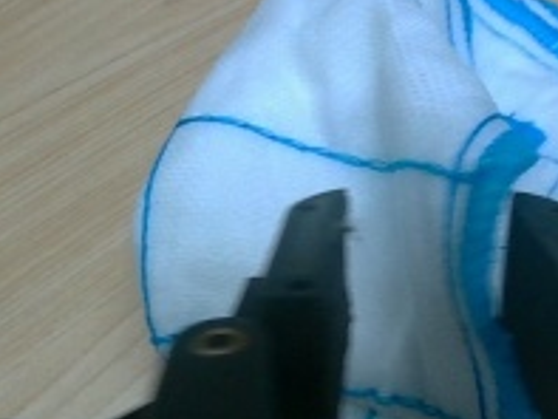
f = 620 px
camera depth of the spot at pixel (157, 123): 0.201 m.
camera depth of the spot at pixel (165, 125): 0.199 m.
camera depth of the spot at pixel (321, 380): 0.074 m.
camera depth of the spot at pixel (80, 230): 0.185 m.
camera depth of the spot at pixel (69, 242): 0.183 m.
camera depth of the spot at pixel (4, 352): 0.169 m.
